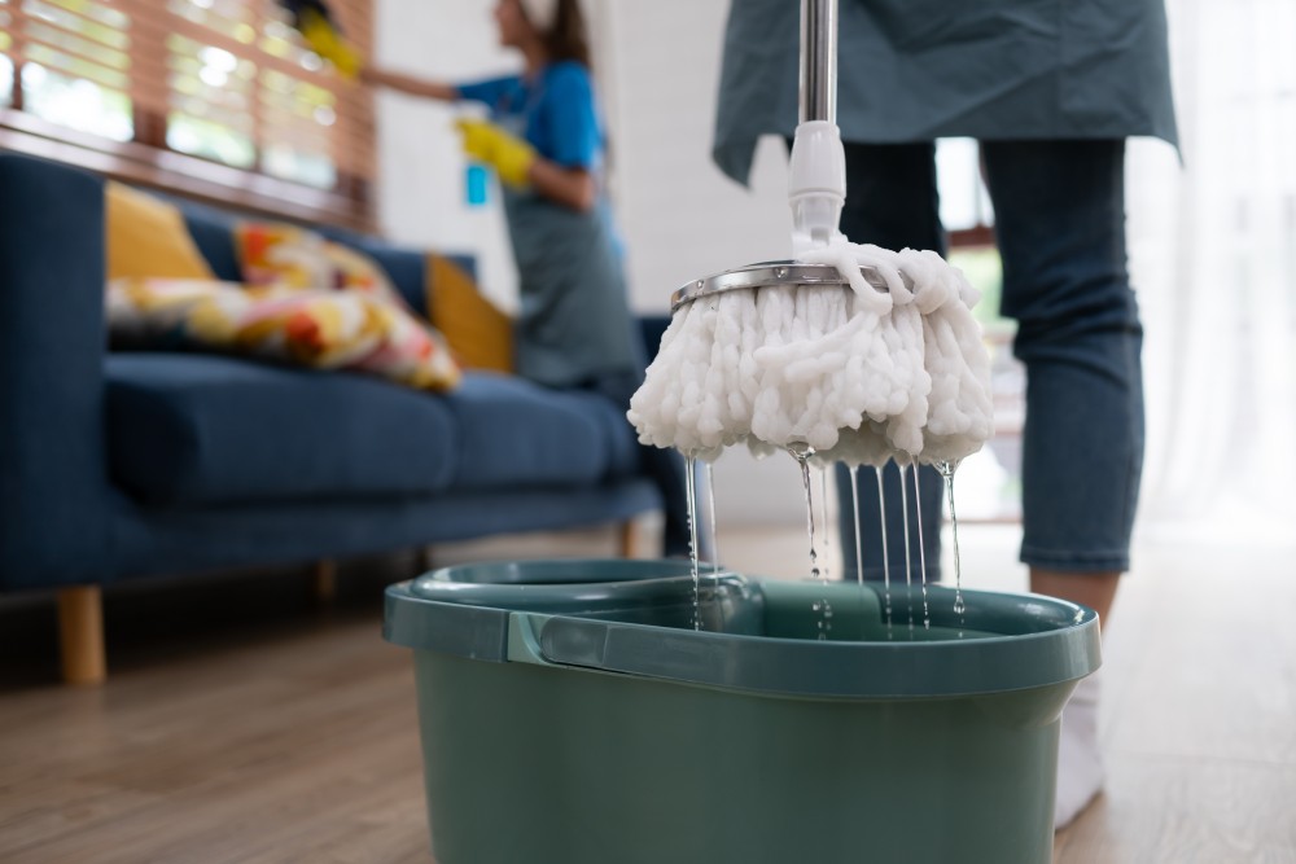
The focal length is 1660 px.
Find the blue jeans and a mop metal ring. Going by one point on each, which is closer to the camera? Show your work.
Blue jeans: at (1051, 346), depth ≈ 155.3 cm
Mop metal ring: at (774, 279), depth ≈ 122.9 cm
Compare the depths: 122.9 < 155.3
Closer: mop metal ring
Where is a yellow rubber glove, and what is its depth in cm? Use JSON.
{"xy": [498, 150], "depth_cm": 304.3}
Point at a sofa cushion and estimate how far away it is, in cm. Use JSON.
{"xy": [268, 433], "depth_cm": 215.3}
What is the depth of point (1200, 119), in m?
3.89
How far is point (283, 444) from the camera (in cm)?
217.8
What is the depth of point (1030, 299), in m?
1.56
